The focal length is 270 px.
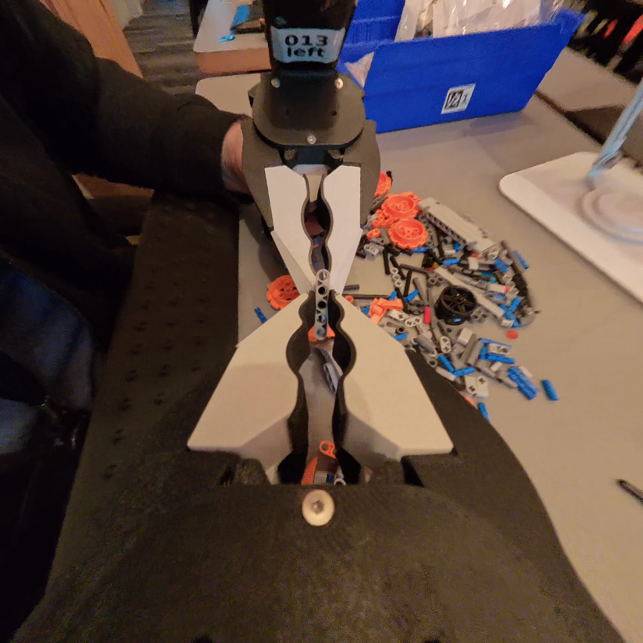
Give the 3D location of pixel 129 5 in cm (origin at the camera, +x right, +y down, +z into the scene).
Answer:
(-241.0, -396.5, 338.5)

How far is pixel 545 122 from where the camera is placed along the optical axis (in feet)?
1.354

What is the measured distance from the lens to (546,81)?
0.484m

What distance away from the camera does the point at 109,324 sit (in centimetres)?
23.3

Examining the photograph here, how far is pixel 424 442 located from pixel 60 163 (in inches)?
13.41

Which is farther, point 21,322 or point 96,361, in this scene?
point 96,361

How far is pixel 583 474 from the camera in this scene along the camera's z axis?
17.7 centimetres

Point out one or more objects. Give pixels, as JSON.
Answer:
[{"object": "grey beam", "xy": [321, 302]}]

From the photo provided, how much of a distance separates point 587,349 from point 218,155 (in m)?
0.375

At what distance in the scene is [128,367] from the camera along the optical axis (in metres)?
0.204

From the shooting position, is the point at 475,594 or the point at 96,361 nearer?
the point at 475,594

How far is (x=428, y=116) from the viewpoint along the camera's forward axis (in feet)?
1.323

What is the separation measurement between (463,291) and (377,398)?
0.649 ft

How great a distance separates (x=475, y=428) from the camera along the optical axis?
6.8cm

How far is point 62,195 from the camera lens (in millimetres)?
202

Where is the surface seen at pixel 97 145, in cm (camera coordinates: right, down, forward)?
(-22.8, -18.0, 27.5)

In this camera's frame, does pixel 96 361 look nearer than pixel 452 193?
Yes

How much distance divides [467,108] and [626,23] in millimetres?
2360
